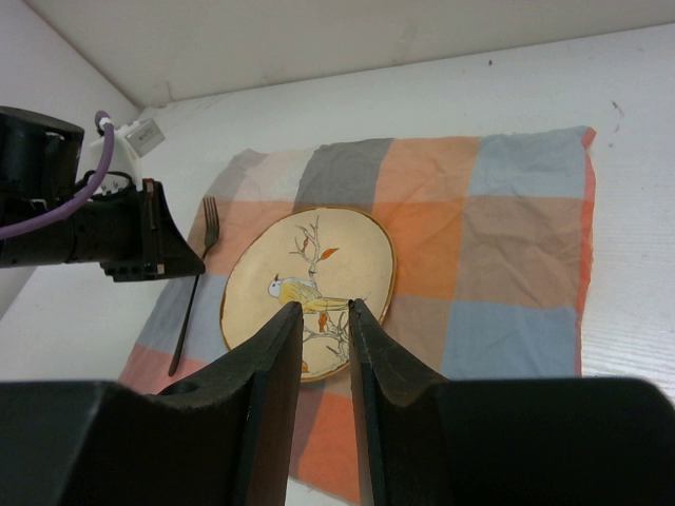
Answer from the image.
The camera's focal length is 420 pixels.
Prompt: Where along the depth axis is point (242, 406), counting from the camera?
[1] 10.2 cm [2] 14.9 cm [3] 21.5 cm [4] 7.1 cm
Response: [4]

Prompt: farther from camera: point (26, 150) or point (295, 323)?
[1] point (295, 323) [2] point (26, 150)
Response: [2]

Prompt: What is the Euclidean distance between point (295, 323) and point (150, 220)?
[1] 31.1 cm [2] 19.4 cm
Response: [1]

